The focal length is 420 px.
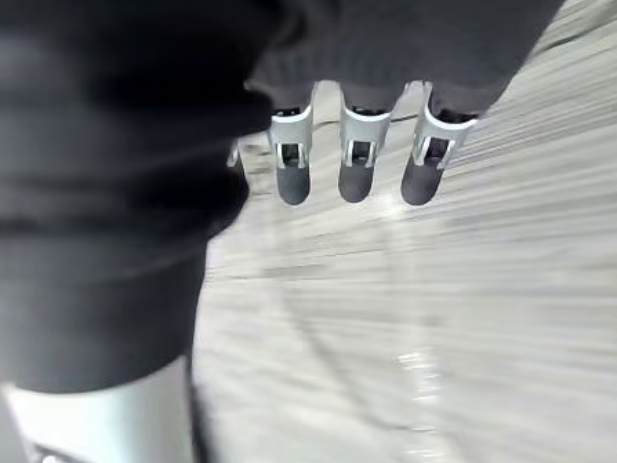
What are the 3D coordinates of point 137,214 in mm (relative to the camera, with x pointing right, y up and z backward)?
(-27, 3, -66)

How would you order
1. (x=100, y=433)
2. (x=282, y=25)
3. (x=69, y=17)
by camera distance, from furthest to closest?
(x=100, y=433), (x=282, y=25), (x=69, y=17)

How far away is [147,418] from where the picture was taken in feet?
0.385

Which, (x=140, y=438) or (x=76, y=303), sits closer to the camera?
(x=76, y=303)

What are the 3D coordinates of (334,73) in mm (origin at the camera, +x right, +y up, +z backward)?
(5, 33, -93)

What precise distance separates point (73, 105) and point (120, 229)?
1.9 centimetres

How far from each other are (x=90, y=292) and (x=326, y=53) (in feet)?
0.203

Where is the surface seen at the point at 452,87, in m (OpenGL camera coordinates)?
(0.030, 0.030, -0.095)

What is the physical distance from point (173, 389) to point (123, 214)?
0.080m

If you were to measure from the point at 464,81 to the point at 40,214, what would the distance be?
82mm

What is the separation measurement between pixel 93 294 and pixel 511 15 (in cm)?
8.6

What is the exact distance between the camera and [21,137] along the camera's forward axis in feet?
0.179

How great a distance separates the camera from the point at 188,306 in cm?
9.5

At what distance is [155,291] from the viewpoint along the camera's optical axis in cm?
7.9

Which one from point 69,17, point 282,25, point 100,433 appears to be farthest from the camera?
point 100,433

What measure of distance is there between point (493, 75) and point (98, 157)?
7.6cm

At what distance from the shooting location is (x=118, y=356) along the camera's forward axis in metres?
0.083

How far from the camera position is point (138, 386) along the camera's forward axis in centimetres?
10.8

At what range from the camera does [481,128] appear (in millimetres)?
680

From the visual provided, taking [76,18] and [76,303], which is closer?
[76,18]

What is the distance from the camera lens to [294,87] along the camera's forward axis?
102 mm

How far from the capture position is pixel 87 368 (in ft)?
0.270

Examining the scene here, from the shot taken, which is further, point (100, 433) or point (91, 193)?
point (100, 433)
